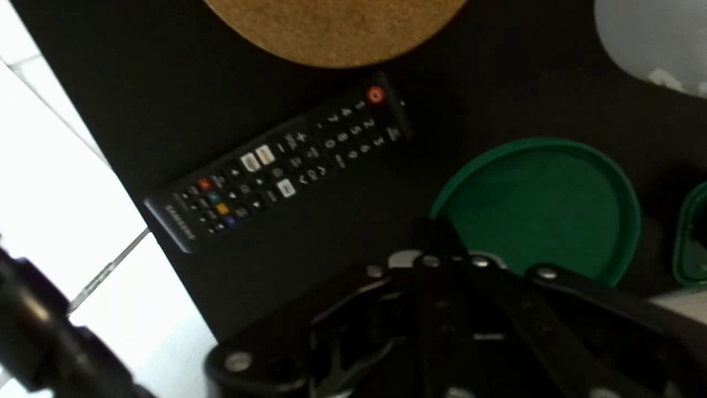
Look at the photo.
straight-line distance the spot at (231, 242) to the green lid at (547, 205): 20.1 cm
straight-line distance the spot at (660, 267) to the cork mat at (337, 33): 29.2 cm
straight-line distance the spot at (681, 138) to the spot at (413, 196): 18.1 cm
